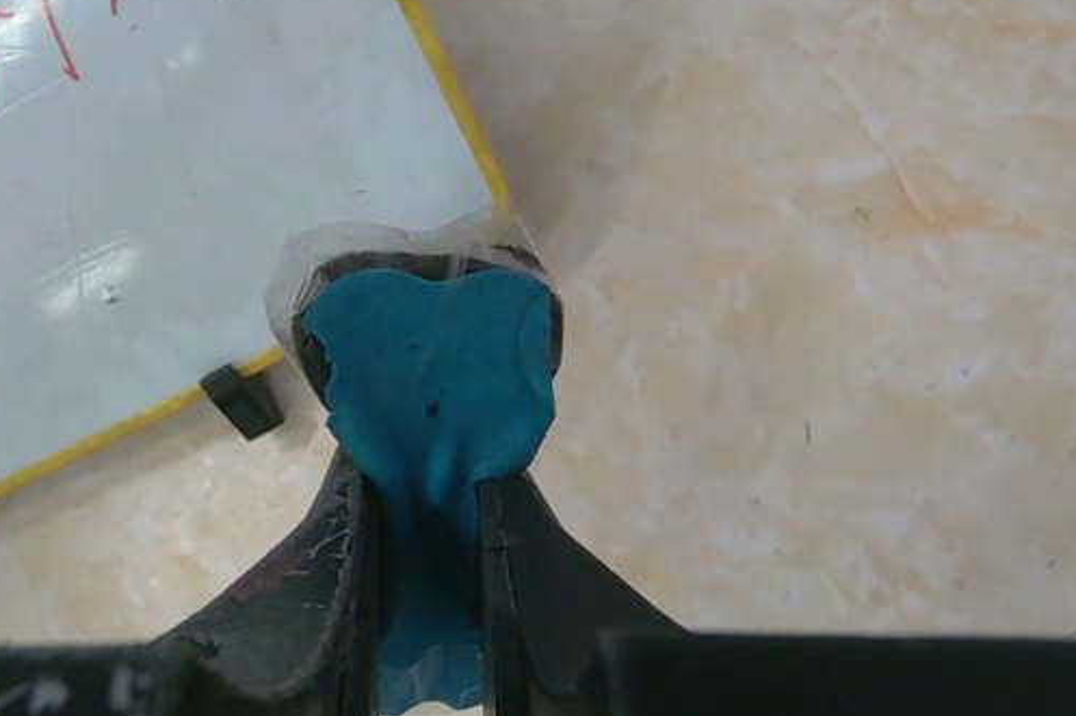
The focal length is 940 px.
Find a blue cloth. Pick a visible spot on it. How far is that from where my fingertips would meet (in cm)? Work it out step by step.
Where the fingertips would meet: pixel (449, 466), depth ≈ 14.9 cm
Blue cloth: pixel (438, 342), depth ≈ 12.0 cm
Forward = object depth - fingertip depth = 12.0 - 14.9 = -2.9 cm
Right of the fingertips ≈ -0.1 cm
Down from the fingertips ≈ -2.0 cm
Straight-line distance = √(forward² + right² + down²) = √((-2.9)² + (-0.1)² + (-2.0)²) = 3.5 cm
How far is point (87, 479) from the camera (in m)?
0.38
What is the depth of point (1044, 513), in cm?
30.0
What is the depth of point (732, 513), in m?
0.32
